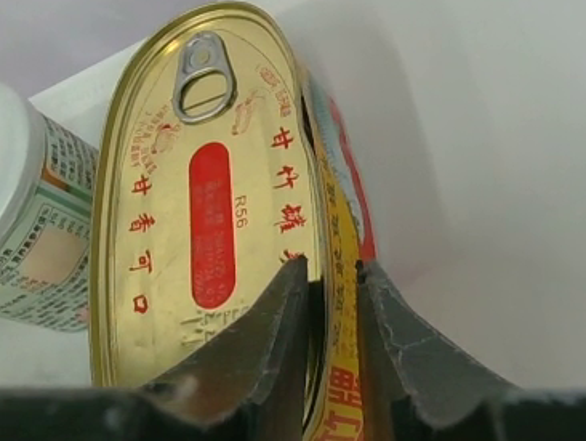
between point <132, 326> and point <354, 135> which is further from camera point <354, 135>
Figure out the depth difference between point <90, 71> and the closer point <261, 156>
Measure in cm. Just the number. 10.7
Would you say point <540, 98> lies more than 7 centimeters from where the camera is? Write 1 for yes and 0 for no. 1
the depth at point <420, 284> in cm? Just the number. 17.8
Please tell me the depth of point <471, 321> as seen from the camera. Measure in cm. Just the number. 16.7
